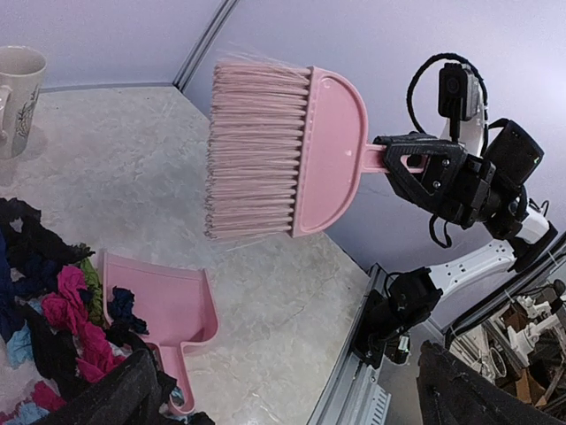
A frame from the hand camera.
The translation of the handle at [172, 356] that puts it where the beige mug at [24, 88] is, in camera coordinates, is 196mm to the left, 298mm up and 24mm back.
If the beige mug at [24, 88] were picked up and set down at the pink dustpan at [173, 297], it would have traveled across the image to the right.
